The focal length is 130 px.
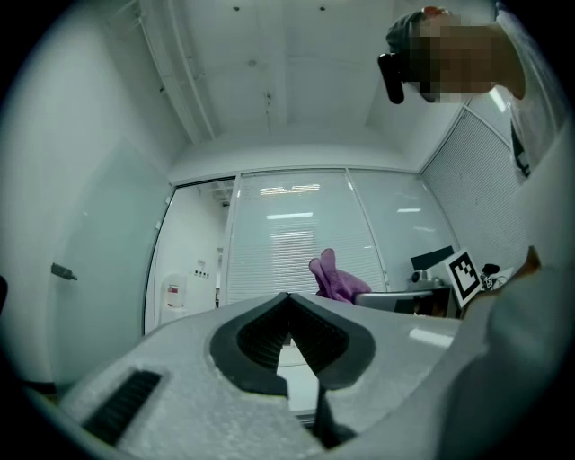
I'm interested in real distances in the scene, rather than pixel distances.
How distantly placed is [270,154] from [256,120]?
975 mm

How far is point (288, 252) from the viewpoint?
1071mm

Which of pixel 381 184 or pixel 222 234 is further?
pixel 222 234

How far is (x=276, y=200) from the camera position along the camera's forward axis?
4.260ft

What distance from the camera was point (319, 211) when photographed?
1.236 m

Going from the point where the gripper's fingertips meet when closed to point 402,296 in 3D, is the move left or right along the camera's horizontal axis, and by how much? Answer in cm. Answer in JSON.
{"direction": "right", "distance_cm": 11.8}

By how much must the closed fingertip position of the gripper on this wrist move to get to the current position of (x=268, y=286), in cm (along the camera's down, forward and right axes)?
(37.7, 84.3, -15.5)

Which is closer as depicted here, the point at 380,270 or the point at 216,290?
the point at 380,270

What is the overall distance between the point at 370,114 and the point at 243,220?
2979mm

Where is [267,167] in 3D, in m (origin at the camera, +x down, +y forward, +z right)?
(-0.698, 1.471, -0.239)

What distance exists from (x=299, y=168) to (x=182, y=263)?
2.262m

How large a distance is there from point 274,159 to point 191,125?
60.36 inches

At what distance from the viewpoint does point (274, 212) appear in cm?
123.8

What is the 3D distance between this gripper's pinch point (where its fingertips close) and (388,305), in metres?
0.109

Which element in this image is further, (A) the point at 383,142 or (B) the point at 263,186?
(A) the point at 383,142

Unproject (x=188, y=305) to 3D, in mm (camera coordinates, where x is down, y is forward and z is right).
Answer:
(1239, 1691, -1587)

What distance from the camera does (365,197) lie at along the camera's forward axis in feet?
4.279

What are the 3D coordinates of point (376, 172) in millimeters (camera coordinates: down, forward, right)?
(-711, 1489, 1139)

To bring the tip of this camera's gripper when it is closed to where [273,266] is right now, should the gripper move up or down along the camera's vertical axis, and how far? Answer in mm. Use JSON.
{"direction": "down", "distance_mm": 242}

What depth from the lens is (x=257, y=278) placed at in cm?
97.6

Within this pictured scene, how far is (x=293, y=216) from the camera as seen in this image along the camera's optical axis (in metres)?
1.214

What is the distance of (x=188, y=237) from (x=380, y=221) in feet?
9.206

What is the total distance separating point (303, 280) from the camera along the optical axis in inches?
38.09

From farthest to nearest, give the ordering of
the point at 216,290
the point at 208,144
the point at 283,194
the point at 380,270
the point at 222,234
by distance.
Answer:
the point at 222,234, the point at 216,290, the point at 208,144, the point at 283,194, the point at 380,270

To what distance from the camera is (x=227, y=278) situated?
961mm

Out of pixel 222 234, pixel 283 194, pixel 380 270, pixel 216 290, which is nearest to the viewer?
pixel 380 270

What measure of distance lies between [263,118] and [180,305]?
3122 millimetres
